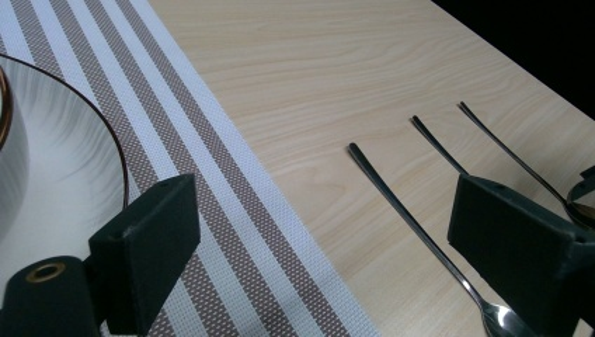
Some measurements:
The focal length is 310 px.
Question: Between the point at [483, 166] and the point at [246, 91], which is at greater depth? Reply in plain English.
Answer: Of the point at [483, 166] and the point at [246, 91], the more remote from the camera is the point at [483, 166].

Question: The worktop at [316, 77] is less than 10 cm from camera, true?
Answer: No

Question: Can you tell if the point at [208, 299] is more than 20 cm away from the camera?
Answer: No

